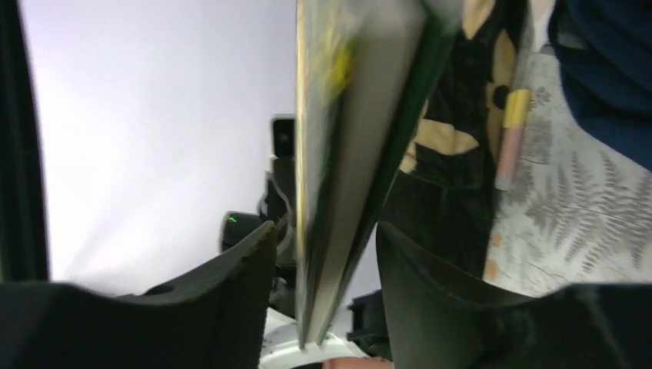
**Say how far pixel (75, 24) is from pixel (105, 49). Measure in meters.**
They're about 0.077 meters apart.

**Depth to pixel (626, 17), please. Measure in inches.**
Estimated at 6.2 inches.

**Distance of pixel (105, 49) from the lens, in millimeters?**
It's 706 millimeters away.

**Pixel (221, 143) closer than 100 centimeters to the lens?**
Yep

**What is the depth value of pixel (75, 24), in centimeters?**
Pixel (75, 24) sits about 69.8 centimeters away.

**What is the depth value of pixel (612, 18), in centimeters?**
16.3 centimeters.

